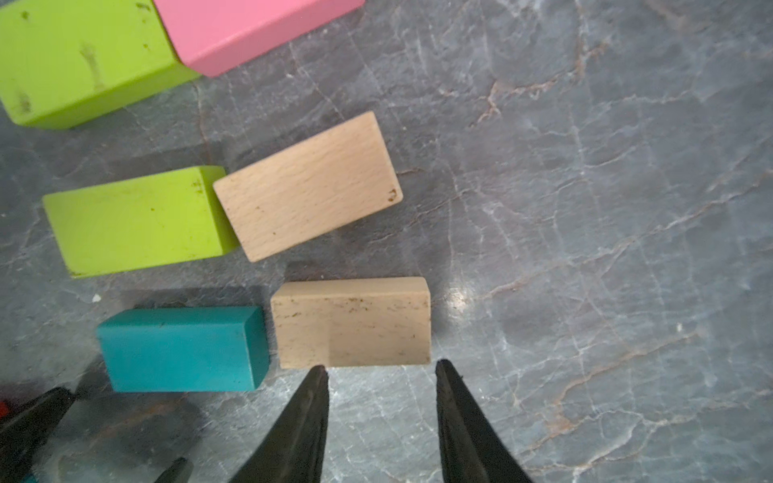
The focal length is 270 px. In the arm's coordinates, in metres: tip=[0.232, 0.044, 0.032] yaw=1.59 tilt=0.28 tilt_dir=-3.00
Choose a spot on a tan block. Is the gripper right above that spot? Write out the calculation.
Tan block: at (342, 323)
Going straight down, the gripper lands at: (382, 368)
Error right in the image ≈ -0.016 m
Error up in the image ≈ 0.017 m
Image right, in the arm's axes = (cos(yaw), sin(yaw)) = (cos(1.59), sin(1.59)) = (-0.019, 1.000)
Image up, in the arm's axes = (-sin(yaw), cos(yaw)) = (-1.000, -0.019)
Move = error right × image right + error up × image up = -0.016 × (-0.019, 1.000) + 0.017 × (-1.000, -0.019) = (-0.017, -0.016) m
New position = tip + move = (0.232, 0.044) + (-0.017, -0.016) = (0.215, 0.028) m
Distance to move = √((-0.017)² + (-0.016)²) = 0.023 m
Lined up (within 0.02 m)? 0.023 ≥ 0.02, so no
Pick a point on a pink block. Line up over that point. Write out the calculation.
Pink block: at (224, 32)
Going straight down, the gripper lands at: (382, 368)
Error right in the image ≈ -0.049 m
Error up in the image ≈ 0.108 m
Image right, in the arm's axes = (cos(yaw), sin(yaw)) = (cos(1.59), sin(1.59)) = (-0.019, 1.000)
Image up, in the arm's axes = (-sin(yaw), cos(yaw)) = (-1.000, -0.019)
Move = error right × image right + error up × image up = -0.049 × (-0.019, 1.000) + 0.108 × (-1.000, -0.019) = (-0.107, -0.051) m
New position = tip + move = (0.232, 0.044) + (-0.107, -0.051) = (0.125, -0.007) m
Distance to move = √((-0.107)² + (-0.051)²) = 0.119 m
Already lined up (within 0.02 m)? 0.119 ≥ 0.02, so no
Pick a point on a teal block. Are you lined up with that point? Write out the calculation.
Teal block: at (167, 349)
Going straight down, the gripper lands at: (382, 368)
Error right in the image ≈ -0.087 m
Error up in the image ≈ 0.005 m
Image right, in the arm's axes = (cos(yaw), sin(yaw)) = (cos(1.59), sin(1.59)) = (-0.019, 1.000)
Image up, in the arm's axes = (-sin(yaw), cos(yaw)) = (-1.000, -0.019)
Move = error right × image right + error up × image up = -0.087 × (-0.019, 1.000) + 0.005 × (-1.000, -0.019) = (-0.003, -0.087) m
New position = tip + move = (0.232, 0.044) + (-0.003, -0.087) = (0.229, -0.043) m
Distance to move = √((-0.003)² + (-0.087)²) = 0.087 m
Lined up (within 0.02 m)? 0.087 ≥ 0.02, so no
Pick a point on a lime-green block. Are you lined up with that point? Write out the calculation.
Lime-green block: at (154, 220)
Going straight down, the gripper lands at: (382, 368)
Error right in the image ≈ -0.081 m
Error up in the image ≈ 0.055 m
Image right, in the arm's axes = (cos(yaw), sin(yaw)) = (cos(1.59), sin(1.59)) = (-0.019, 1.000)
Image up, in the arm's axes = (-sin(yaw), cos(yaw)) = (-1.000, -0.019)
Move = error right × image right + error up × image up = -0.081 × (-0.019, 1.000) + 0.055 × (-1.000, -0.019) = (-0.053, -0.082) m
New position = tip + move = (0.232, 0.044) + (-0.053, -0.082) = (0.179, -0.038) m
Distance to move = √((-0.053)² + (-0.082)²) = 0.098 m
Lined up (within 0.02 m)? 0.098 ≥ 0.02, so no
